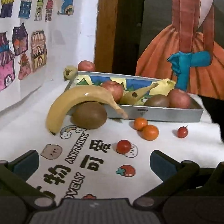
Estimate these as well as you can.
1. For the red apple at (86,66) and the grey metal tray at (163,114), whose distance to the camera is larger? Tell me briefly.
Looks like the red apple.
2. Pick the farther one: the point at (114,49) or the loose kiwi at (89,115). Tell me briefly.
The point at (114,49) is more distant.
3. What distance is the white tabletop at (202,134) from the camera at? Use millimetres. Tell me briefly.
377 mm.
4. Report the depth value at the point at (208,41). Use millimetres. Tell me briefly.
Looks like 773 mm.
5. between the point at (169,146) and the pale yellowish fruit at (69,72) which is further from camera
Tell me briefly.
The farther one is the pale yellowish fruit at (69,72).
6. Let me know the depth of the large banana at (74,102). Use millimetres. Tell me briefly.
Depth: 341 mm.
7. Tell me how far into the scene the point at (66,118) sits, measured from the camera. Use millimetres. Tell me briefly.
I'd say 372 mm.
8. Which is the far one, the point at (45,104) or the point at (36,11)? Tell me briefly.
The point at (45,104) is the farther one.
